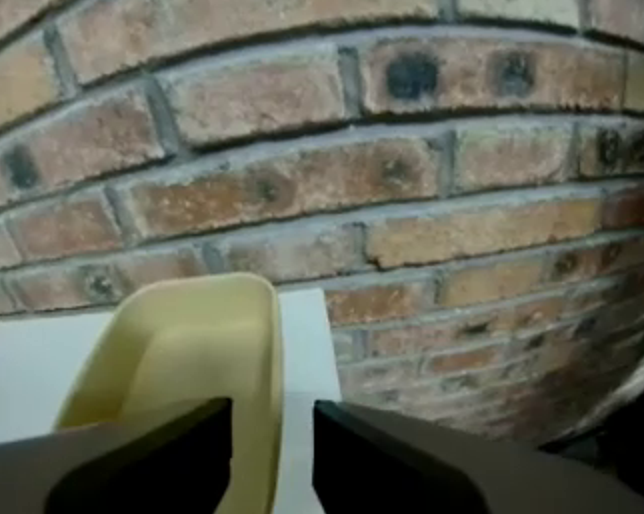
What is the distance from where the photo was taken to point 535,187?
22.5 centimetres

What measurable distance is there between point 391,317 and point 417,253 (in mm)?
72

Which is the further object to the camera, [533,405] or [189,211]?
[533,405]

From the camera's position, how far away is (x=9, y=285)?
0.701 ft

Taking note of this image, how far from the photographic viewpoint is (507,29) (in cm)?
15.8

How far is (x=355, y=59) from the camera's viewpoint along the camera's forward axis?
16.3cm

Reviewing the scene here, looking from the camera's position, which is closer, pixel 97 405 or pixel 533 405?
pixel 97 405

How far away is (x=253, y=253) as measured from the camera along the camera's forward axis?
229 mm

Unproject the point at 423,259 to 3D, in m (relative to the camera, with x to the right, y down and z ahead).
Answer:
(0.084, 0.002, 0.252)

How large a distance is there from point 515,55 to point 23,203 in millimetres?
383

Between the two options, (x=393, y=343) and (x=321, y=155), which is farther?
(x=393, y=343)

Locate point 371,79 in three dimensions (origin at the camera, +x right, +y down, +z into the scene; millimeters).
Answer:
(32, -108, 171)

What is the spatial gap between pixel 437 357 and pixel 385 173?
0.230 metres

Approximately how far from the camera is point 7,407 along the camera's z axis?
0.153 m

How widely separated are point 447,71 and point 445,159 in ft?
0.193

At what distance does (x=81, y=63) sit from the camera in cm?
13.4

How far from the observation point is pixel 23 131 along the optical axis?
0.146m

